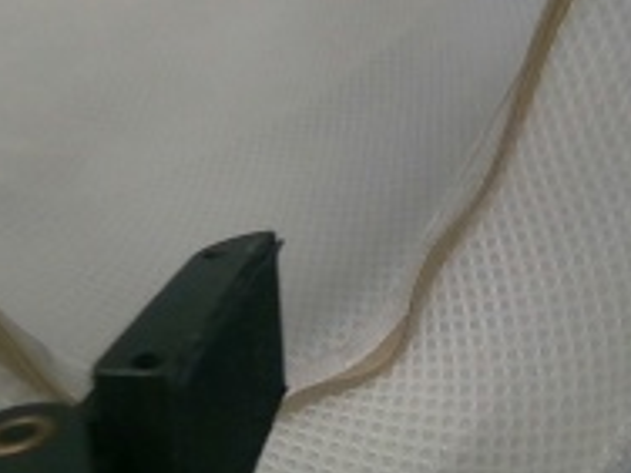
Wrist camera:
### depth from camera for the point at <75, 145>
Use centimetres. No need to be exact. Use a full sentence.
From the viewpoint of this photo, the point at <75, 145> is 27 centimeters away.

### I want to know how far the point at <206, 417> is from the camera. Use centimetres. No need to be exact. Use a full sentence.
The z-distance from the camera to the point at <206, 417> is 7 centimeters.

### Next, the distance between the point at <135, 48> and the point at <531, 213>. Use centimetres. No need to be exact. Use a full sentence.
distance from the point at <135, 48> to the point at <531, 213> is roughly 21 centimeters

